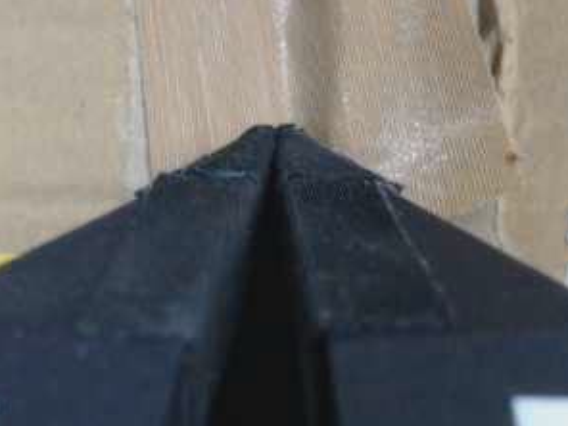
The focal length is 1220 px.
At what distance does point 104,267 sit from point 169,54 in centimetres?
6.2

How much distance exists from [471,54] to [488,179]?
0.015m

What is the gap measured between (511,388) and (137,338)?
0.023 meters

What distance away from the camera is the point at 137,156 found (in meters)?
0.150

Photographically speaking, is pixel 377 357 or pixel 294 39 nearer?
pixel 377 357

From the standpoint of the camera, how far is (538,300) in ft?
0.277

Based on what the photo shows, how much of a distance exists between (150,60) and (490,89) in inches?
1.64

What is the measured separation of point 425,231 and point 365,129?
0.193 feet

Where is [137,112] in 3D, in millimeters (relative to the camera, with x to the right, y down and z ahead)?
(-18, -12, 147)

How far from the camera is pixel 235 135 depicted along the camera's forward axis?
158mm

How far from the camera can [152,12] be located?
152mm

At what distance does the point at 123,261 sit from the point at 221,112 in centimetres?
6.3

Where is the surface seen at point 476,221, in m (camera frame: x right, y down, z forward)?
(0.025, 0.001, 0.158)

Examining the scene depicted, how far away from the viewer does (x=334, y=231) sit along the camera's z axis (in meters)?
0.105

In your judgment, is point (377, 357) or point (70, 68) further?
point (70, 68)

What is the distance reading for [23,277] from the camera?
8.9 centimetres

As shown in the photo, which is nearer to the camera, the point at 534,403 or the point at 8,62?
the point at 534,403

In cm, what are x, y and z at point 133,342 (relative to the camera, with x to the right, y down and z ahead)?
(-0.9, 0.8, 7.5)

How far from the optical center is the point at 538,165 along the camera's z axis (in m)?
0.143

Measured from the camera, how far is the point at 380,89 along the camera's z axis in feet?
0.531

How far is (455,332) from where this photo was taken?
3.01 inches
